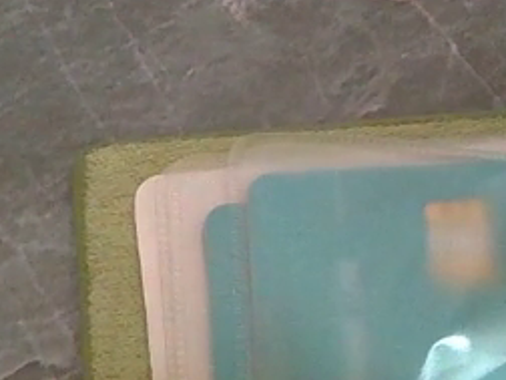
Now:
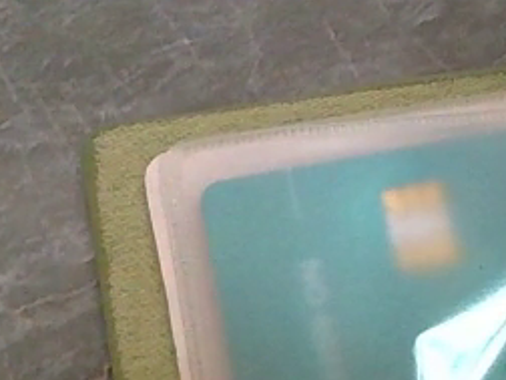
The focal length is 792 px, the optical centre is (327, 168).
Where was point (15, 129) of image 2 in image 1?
out of view
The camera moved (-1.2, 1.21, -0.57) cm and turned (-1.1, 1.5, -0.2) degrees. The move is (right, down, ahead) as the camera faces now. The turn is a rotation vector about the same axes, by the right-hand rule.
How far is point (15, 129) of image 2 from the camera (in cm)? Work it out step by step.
Match in image 1: out of view, so can't triangulate
Depth ≈ 10.5 cm
